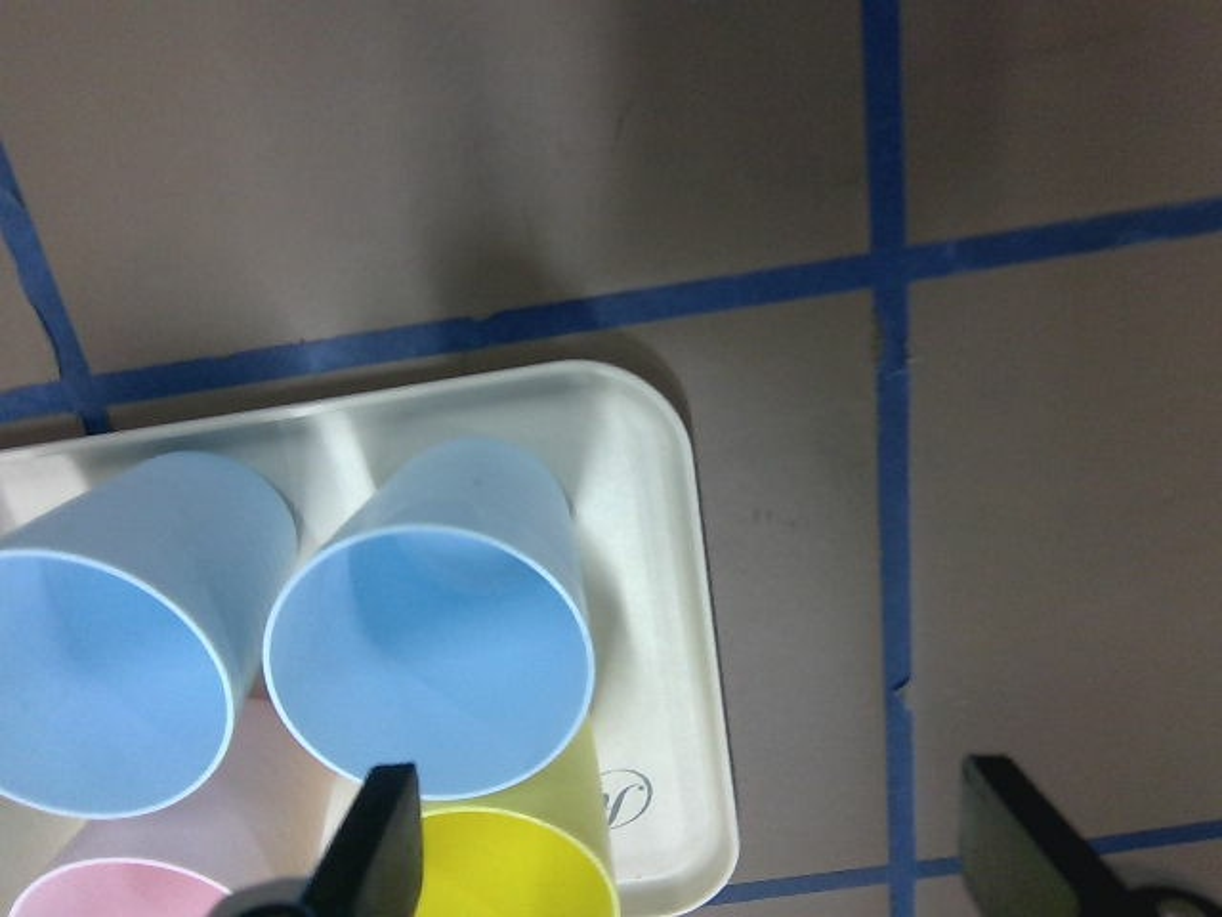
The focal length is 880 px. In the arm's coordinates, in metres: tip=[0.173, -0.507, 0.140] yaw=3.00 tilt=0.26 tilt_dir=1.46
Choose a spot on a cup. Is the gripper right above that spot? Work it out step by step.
Cup: at (125, 679)
Spot straight below the gripper: (650, 490)
Error right in the image ≈ -0.143 m
Error up in the image ≈ -0.025 m
Image right, in the arm's axes = (cos(yaw), sin(yaw)) = (cos(3.00), sin(3.00)) = (-0.990, 0.141)
Image up, in the arm's axes = (-sin(yaw), cos(yaw)) = (-0.141, -0.990)
Move = error right × image right + error up × image up = -0.143 × (-0.990, 0.141) + (-0.025) × (-0.141, -0.990) = (0.145, 0.005) m
New position = tip + move = (0.173, -0.507) + (0.145, 0.005) = (0.318, -0.502) m
Length of the move = √(0.145² + 0.005²) = 0.145 m
Lined up (within 0.02 m)? 0.145 ≥ 0.02, so no
